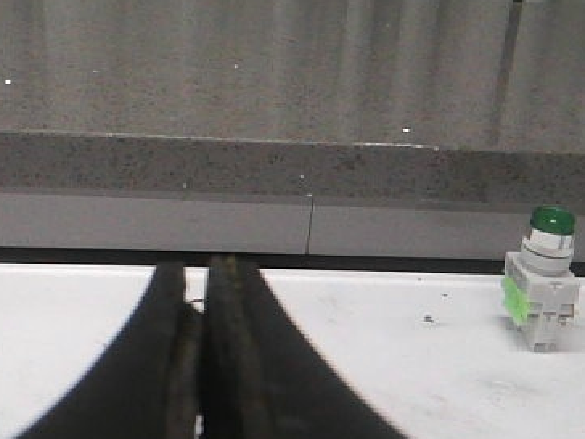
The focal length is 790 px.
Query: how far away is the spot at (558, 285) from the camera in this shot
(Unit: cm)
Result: The camera is 47.5 centimeters from the spot at (558, 285).
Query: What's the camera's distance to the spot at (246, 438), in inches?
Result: 3.1 inches.
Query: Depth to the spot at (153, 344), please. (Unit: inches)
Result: 3.7 inches.
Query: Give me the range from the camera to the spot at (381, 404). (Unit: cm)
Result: Approximately 43.5 centimeters.
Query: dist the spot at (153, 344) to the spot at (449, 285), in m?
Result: Approximately 0.480 meters.
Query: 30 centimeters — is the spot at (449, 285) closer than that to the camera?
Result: No
